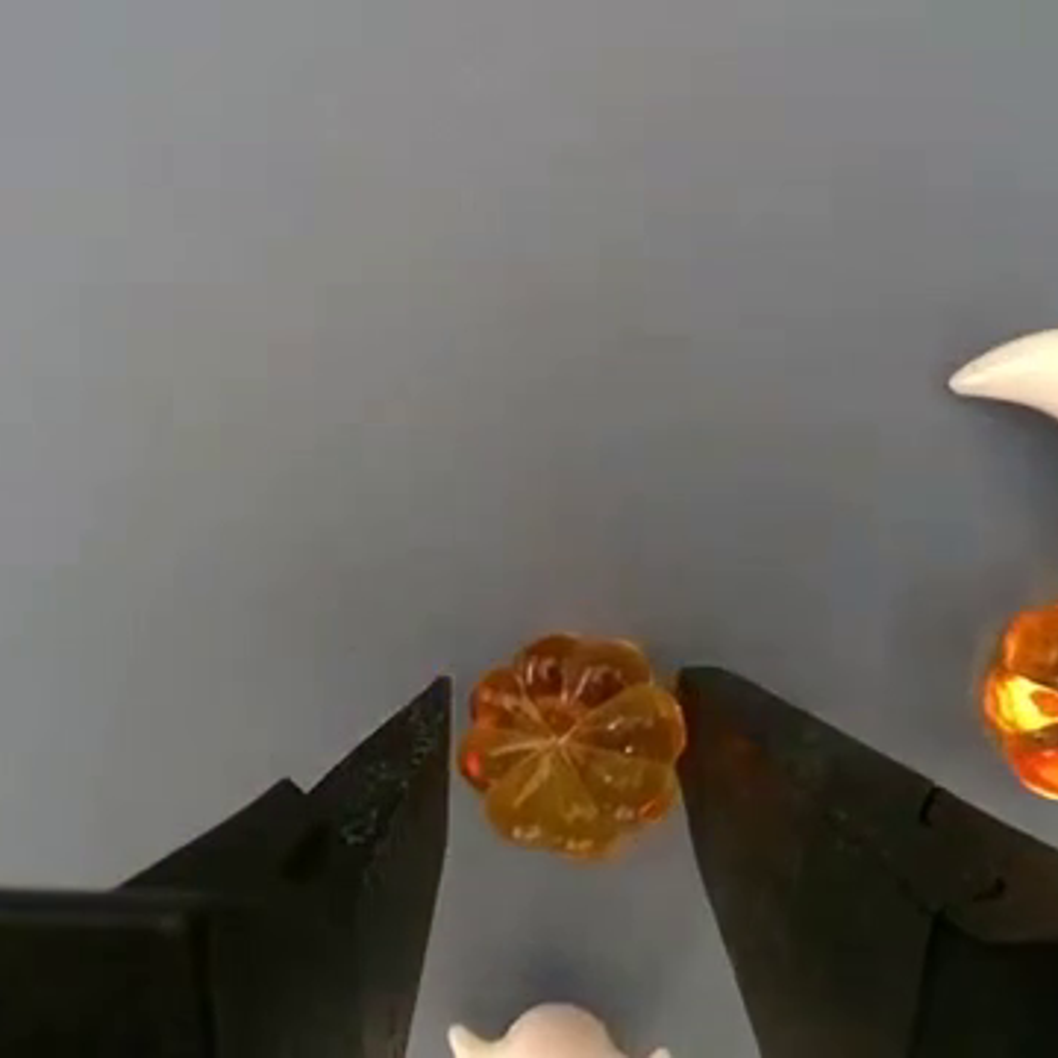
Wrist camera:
Depth reading at the small orange pumpkin trinket at <577, 736>?
Answer:
Looks like 0.100 m.
Grasp planning: width of the small orange pumpkin trinket at <577, 736>?
Answer:
I'd put it at 0.021 m.
